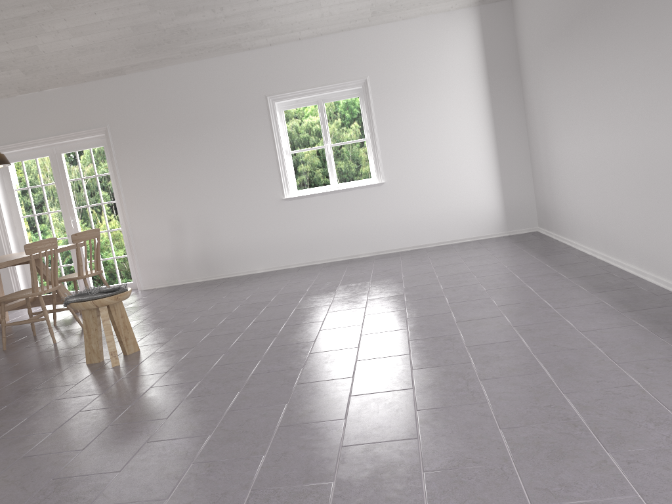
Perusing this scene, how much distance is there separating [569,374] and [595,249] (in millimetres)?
2677

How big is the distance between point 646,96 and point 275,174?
14.3 feet

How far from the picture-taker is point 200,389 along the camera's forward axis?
126 inches

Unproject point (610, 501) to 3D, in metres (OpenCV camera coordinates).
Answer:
(0.78, 0.71, 1.65)

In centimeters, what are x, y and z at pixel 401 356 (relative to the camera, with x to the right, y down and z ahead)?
(36, 58, 320)

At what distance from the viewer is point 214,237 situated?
23.7 feet

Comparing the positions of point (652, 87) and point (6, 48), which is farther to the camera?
point (6, 48)

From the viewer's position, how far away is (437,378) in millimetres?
2788

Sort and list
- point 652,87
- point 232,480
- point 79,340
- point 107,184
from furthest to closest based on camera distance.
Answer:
1. point 107,184
2. point 79,340
3. point 652,87
4. point 232,480

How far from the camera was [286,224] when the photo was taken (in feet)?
23.4

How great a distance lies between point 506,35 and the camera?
6.57m

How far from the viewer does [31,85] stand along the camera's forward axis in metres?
7.07

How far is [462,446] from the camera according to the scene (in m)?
2.10

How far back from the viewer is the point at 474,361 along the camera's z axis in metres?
2.94

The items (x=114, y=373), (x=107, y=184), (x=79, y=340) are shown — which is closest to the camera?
(x=114, y=373)

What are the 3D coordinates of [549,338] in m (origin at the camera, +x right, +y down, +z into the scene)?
(1.13, 0.46, 3.08)

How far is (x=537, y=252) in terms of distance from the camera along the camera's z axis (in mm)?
5516

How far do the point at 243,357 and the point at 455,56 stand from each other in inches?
181

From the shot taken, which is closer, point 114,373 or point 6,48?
point 114,373

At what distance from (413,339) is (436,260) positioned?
2663 millimetres

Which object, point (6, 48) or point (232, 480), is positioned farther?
point (6, 48)

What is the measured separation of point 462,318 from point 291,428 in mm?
1622

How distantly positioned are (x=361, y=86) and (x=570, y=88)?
103 inches
